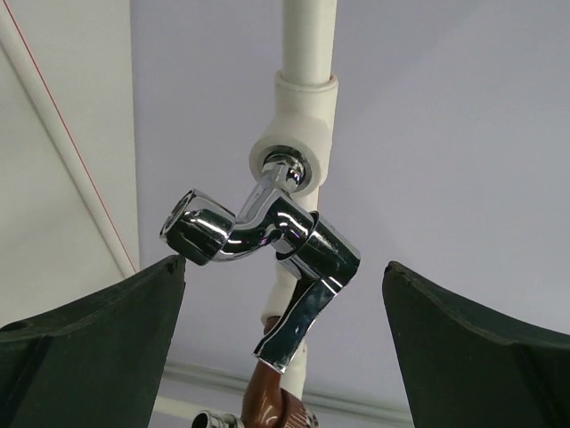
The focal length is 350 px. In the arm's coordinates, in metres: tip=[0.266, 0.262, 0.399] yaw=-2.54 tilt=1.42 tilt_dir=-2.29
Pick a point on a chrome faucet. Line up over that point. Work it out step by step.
Chrome faucet: at (289, 223)
Going straight down, the gripper lands at: (279, 255)
Offset right in the picture ≈ 0.006 m
Offset up in the picture ≈ 0.013 m
Picture right, in the arm's axes = (cos(yaw), sin(yaw)) = (cos(-2.54), sin(-2.54)) = (-0.824, -0.566)
Picture up, in the arm's axes = (-sin(yaw), cos(yaw)) = (0.566, -0.824)
Move = offset right · picture right + offset up · picture up = 0.006 · (-0.824, -0.566) + 0.013 · (0.566, -0.824) = (0.002, -0.014) m
Goal = tip + move = (0.266, 0.262) + (0.002, -0.014) = (0.268, 0.248) m
Length of the move = √(0.002² + (-0.014)²) = 0.014 m
Lined up already (within 0.02 m)? 0.014 < 0.02, so yes
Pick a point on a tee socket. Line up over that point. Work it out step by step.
Tee socket: at (298, 134)
Going straight down, the gripper lands at: (279, 255)
Offset right in the picture ≈ 0.050 m
Offset up in the picture ≈ 0.034 m
Picture right, in the arm's axes = (cos(yaw), sin(yaw)) = (cos(-2.54), sin(-2.54)) = (-0.824, -0.566)
Picture up, in the arm's axes = (-sin(yaw), cos(yaw)) = (0.566, -0.824)
Move = offset right · picture right + offset up · picture up = 0.050 · (-0.824, -0.566) + 0.034 · (0.566, -0.824) = (-0.022, -0.056) m
Goal = tip + move = (0.266, 0.262) + (-0.022, -0.056) = (0.244, 0.206) m
Length of the move = √((-0.022)² + (-0.056)²) = 0.060 m
Lined up already (within 0.02 m)? 0.060 ≥ 0.02, so no
